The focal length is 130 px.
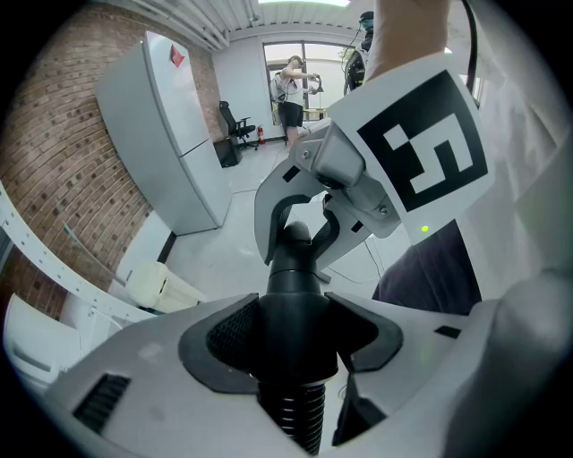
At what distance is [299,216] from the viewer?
3.865ft

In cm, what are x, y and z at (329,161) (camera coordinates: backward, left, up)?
(-7.6, -2.4, 4.2)

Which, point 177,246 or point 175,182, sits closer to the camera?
point 175,182

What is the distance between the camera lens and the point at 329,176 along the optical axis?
8.3 centimetres

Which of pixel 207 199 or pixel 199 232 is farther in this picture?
pixel 199 232

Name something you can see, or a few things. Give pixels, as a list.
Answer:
- window [308, 55]

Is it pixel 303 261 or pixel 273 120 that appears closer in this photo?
pixel 303 261

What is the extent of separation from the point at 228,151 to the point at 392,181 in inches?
99.45

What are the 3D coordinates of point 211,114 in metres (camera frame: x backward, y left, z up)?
(-1.981, 1.553, 2.300)

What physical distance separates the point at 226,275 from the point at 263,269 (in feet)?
0.91

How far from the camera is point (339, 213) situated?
110mm

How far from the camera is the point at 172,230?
1.07 meters

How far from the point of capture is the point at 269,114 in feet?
8.14

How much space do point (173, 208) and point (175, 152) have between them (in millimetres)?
492

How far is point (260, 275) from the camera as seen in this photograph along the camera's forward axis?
86.9 centimetres

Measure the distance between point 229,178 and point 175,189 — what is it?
1088 mm

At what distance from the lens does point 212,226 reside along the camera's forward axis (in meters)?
1.12

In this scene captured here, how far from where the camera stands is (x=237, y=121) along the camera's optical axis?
2.47 m
